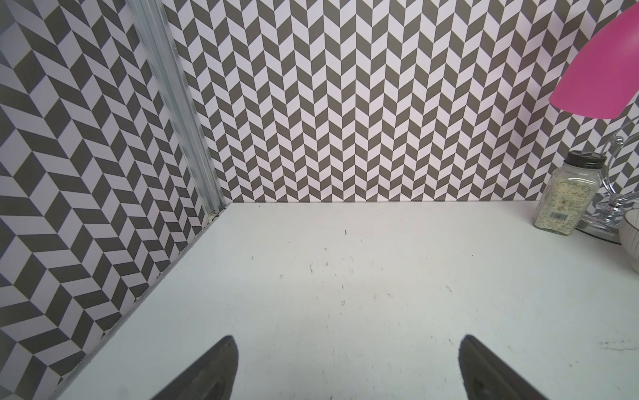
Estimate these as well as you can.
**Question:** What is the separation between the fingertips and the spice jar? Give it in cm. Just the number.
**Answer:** 42

